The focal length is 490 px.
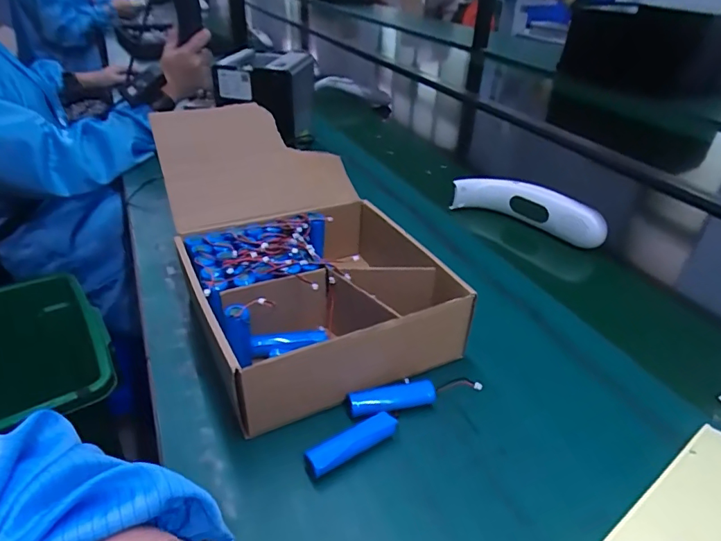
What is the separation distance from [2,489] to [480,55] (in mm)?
1992

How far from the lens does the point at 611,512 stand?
1.035 ft

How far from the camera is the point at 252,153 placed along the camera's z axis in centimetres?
49.5

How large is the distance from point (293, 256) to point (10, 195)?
1.917 ft

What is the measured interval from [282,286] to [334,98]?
2.534 ft

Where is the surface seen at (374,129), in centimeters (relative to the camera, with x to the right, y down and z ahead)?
(3.3, -34.2, 117.8)

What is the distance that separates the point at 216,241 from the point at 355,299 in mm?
142

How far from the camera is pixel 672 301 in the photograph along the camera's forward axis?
0.61 metres

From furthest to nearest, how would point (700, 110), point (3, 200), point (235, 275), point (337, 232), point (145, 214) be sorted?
point (700, 110), point (3, 200), point (145, 214), point (337, 232), point (235, 275)

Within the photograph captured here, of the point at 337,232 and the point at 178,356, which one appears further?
the point at 337,232

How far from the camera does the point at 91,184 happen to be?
0.72m

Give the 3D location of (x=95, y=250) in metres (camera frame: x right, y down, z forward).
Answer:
(-0.512, -0.039, 0.938)

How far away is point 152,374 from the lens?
1.331 feet

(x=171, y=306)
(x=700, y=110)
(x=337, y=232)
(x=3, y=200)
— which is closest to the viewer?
(x=171, y=306)

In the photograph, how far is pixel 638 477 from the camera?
0.34 m

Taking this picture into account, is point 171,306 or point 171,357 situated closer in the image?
point 171,357

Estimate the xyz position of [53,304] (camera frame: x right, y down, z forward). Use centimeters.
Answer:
(-50.7, 5.5, 80.2)

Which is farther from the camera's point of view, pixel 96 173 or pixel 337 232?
pixel 96 173

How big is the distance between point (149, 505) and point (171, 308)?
27.3 centimetres

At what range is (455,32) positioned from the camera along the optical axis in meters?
2.39

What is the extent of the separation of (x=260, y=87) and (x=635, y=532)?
72.1 centimetres

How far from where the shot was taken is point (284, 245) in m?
0.44

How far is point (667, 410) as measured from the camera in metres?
0.39
